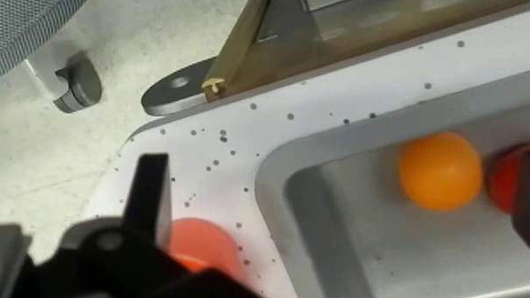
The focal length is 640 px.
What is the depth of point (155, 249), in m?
0.114
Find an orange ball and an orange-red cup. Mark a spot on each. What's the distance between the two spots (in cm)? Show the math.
Orange ball: at (438, 160), depth ≈ 30.5 cm
Orange-red cup: at (201, 245), depth ≈ 31.4 cm
Gap in the image plane ≈ 12.1 cm
Depth gap = 31.4 - 30.5 = 0.9 cm
Straight-line distance = √(gap in the image plane² + depth gap²) = √(12.1² + 0.9²) = 12.1 cm
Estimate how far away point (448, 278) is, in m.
0.370
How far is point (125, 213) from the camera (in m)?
0.127
